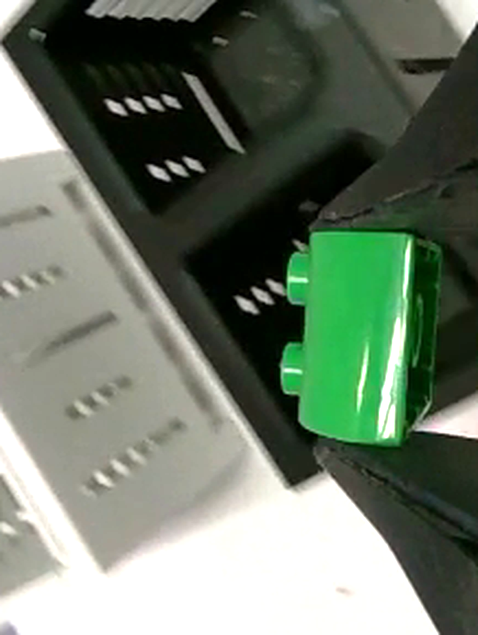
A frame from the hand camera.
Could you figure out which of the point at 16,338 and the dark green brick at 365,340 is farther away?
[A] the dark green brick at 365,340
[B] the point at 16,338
B
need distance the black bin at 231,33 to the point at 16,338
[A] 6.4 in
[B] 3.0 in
A
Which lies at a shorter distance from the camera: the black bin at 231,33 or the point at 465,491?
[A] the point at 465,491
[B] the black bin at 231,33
A
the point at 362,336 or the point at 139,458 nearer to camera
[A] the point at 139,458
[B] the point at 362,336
B
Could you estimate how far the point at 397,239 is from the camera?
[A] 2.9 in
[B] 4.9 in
B
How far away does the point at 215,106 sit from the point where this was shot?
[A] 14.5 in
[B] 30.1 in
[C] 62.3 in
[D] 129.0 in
A
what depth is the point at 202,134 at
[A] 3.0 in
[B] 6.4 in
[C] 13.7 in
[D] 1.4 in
C
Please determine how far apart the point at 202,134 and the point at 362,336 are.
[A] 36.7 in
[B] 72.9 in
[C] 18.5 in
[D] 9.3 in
D
